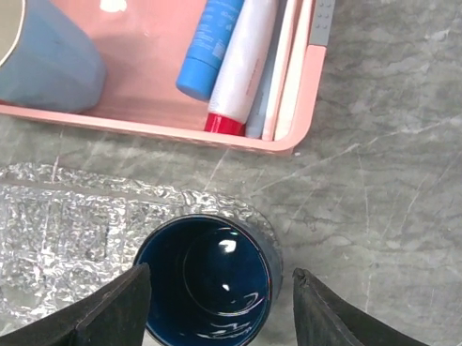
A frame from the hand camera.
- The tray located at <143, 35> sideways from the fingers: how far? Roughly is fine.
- left: 7 centimeters
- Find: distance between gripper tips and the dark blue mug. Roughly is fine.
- ~18 centimeters
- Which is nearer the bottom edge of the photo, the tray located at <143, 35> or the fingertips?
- the fingertips
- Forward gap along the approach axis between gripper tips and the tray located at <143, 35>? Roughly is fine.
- ~27 centimeters
